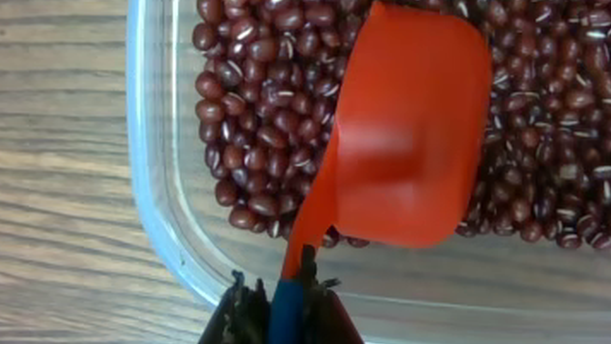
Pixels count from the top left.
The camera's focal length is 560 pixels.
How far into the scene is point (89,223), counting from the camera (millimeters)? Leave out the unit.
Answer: 215
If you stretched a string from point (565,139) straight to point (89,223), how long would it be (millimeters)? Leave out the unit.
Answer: 170
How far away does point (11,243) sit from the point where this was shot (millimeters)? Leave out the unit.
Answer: 221
